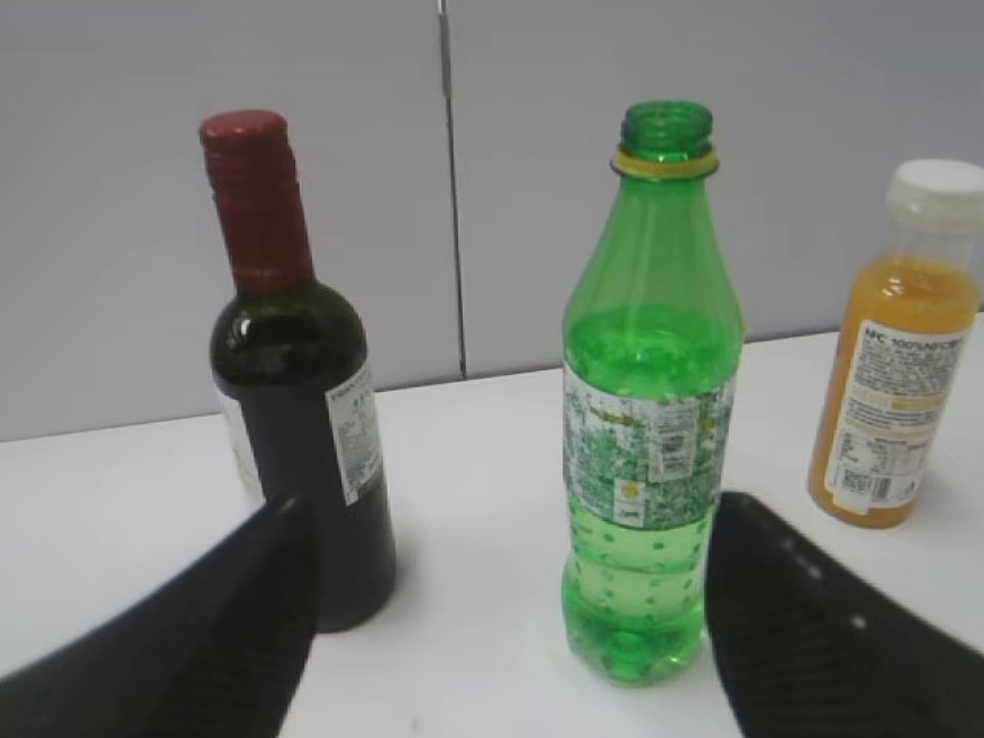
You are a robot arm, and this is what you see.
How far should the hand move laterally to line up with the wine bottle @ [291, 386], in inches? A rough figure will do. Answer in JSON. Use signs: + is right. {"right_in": -3}
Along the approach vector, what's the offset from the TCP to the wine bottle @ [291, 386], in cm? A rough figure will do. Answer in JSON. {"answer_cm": 15}
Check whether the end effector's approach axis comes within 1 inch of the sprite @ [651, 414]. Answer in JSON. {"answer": false}
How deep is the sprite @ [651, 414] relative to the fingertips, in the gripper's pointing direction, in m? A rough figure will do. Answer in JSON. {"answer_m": 0.11}
